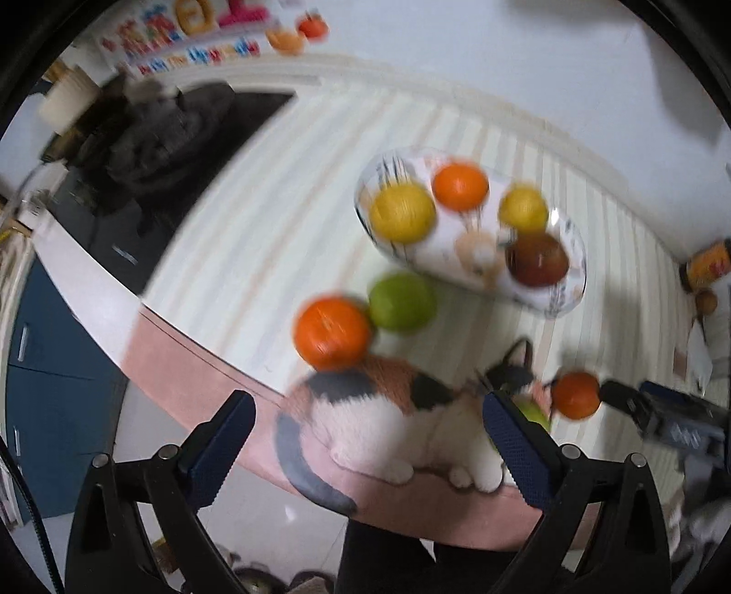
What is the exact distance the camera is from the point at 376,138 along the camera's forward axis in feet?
1.081

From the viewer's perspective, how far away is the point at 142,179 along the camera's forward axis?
30.1 centimetres

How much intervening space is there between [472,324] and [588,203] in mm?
312

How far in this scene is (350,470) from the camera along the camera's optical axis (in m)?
0.228

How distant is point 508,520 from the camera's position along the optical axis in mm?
210

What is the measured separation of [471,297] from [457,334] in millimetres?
43

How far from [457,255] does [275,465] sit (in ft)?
0.905

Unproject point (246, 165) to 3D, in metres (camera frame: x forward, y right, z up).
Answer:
(0.316, -0.162, 0.195)

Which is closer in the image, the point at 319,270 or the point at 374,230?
the point at 374,230

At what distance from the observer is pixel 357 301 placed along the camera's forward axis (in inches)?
10.63

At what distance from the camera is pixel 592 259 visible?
29.2 centimetres

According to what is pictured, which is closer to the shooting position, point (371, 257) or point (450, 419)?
point (450, 419)

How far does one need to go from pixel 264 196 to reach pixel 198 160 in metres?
0.153

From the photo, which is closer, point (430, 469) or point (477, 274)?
point (430, 469)

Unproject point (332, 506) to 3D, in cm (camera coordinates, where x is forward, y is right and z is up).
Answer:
(21.7, -3.3, -18.6)

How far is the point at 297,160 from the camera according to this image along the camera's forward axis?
317mm

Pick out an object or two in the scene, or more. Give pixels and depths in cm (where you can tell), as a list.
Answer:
- patterned oval plate [567, 293]: 25.6 cm
- green apple [401, 302]: 21.8 cm
- orange jar [706, 265]
- dark chair [151, 137]
- red apple [539, 259]: 22.1 cm

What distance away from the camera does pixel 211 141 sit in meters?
0.329
